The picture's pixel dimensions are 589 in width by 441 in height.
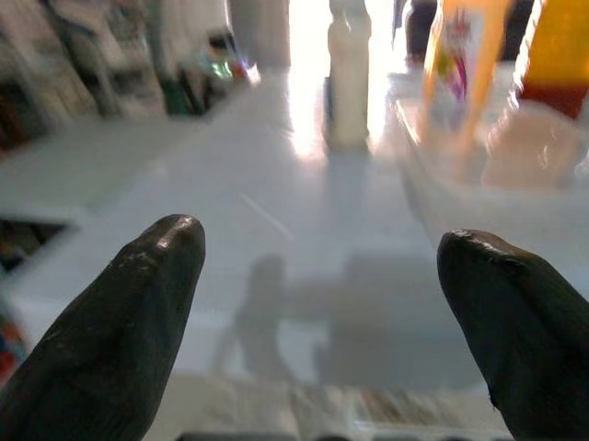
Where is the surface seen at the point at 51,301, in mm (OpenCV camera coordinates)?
(-133, 44, 202)

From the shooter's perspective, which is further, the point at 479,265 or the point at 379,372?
the point at 379,372

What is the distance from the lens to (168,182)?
1.069 ft

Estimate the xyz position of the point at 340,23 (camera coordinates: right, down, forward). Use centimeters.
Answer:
(3.6, -16.0, 30.0)

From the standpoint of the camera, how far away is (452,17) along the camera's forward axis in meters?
0.277

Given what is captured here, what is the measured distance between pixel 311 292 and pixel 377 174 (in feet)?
0.529

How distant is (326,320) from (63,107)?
1403 millimetres

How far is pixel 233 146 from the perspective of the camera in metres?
0.397

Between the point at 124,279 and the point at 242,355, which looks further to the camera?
the point at 242,355

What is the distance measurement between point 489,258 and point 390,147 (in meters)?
0.318

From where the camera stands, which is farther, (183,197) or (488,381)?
(183,197)

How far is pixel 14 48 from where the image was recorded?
113.6 cm

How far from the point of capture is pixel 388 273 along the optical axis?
0.209 meters

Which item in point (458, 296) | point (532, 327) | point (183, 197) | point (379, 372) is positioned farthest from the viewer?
point (183, 197)

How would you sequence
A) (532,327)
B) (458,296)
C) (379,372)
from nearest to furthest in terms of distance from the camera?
(532,327)
(458,296)
(379,372)

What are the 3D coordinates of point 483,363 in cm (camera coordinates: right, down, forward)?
(4.0, 3.1, 8.0)

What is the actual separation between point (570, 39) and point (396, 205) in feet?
0.631

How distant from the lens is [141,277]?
67 mm

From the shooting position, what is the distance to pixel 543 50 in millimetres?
302

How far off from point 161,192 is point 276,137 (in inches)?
6.24

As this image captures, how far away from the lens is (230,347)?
0.187m

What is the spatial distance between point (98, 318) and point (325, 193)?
0.246 metres

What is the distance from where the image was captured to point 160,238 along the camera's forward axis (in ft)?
0.270
